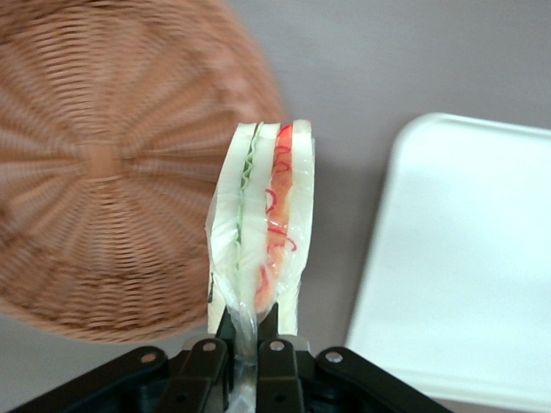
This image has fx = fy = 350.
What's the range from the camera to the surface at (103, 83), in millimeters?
about 266 mm
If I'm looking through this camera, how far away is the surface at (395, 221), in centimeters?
about 29.9 cm
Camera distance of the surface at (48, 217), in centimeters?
about 30.0 cm
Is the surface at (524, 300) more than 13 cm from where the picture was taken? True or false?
true
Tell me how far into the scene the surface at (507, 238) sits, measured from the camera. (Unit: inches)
about 11.8 in
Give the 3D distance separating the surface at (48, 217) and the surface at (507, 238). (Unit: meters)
about 0.403 m
